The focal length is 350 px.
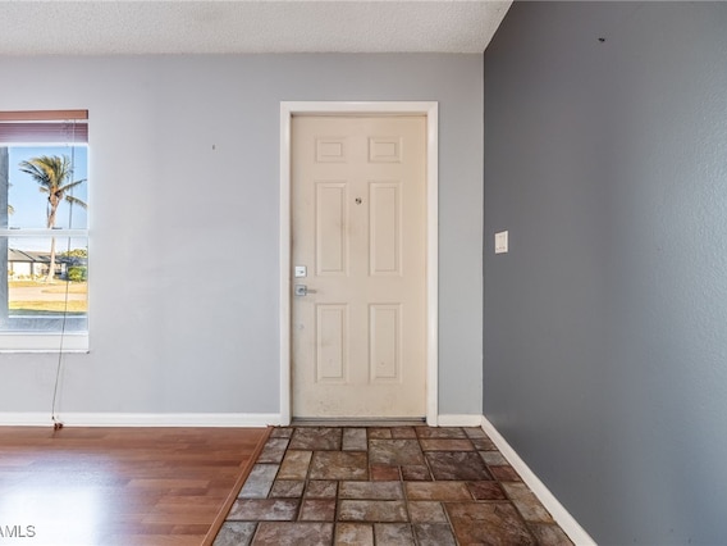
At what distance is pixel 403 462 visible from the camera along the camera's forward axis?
1848mm

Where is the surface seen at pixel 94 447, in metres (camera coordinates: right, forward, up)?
(-1.53, 1.96, -0.99)

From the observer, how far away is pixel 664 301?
37.4 inches

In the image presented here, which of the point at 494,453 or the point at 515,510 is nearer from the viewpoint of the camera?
the point at 515,510

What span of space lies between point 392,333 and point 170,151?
1.85m

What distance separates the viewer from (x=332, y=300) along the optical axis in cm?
233

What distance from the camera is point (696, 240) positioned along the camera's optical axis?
87 cm

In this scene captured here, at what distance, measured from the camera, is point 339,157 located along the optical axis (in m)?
2.30

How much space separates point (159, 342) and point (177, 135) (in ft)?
4.38

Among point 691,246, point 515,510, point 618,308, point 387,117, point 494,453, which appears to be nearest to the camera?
point 691,246

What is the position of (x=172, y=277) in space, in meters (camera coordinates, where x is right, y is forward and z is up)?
(-1.24, 2.24, -0.03)

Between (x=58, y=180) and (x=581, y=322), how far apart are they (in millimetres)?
3123

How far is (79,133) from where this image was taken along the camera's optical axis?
2.25 metres

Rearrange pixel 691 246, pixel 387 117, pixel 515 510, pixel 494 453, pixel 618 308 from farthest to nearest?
1. pixel 387 117
2. pixel 494 453
3. pixel 515 510
4. pixel 618 308
5. pixel 691 246

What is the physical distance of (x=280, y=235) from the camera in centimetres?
223

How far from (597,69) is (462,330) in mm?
1511

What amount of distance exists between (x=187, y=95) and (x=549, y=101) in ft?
6.85

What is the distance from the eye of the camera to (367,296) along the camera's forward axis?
233 cm

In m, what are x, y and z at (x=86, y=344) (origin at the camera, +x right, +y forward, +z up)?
(-1.85, 2.30, -0.47)

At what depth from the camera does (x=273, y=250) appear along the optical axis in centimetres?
225

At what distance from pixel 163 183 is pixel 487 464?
2.50 meters

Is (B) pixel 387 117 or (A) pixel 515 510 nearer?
(A) pixel 515 510

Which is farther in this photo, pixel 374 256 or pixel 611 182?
pixel 374 256
